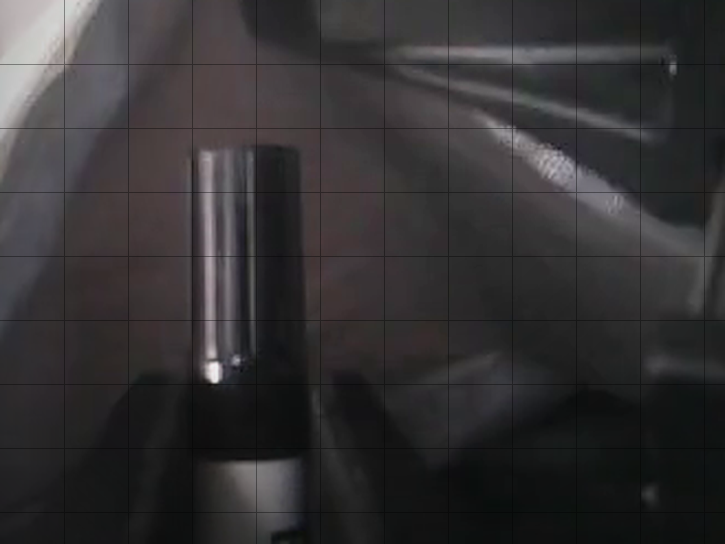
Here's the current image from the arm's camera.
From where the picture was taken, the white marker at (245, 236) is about 4.5 inches away.
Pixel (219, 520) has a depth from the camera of 4.4 inches.
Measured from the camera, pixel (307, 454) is 4.4 inches away.
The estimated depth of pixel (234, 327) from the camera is 4.5 inches.
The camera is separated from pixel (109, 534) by 3.3 inches.
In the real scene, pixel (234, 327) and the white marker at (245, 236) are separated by 0.4 inches, point to point.
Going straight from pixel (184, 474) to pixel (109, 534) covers 0.8 inches.
